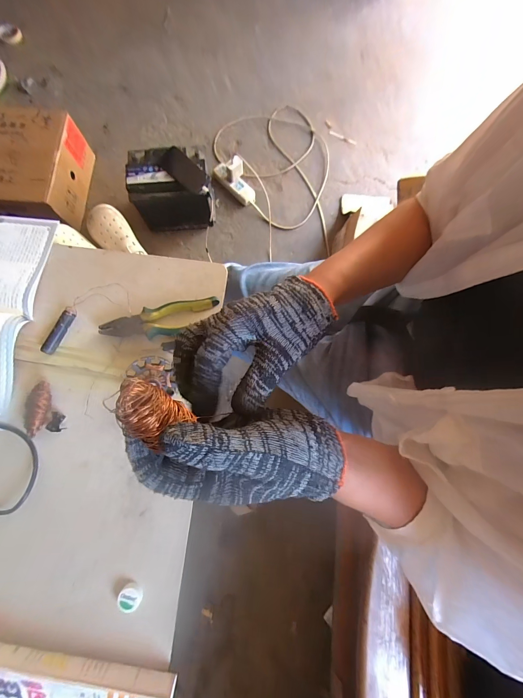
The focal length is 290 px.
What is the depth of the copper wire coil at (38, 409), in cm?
44.2
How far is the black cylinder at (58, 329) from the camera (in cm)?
46.8
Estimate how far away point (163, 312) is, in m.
0.465
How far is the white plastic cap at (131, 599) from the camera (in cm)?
40.8
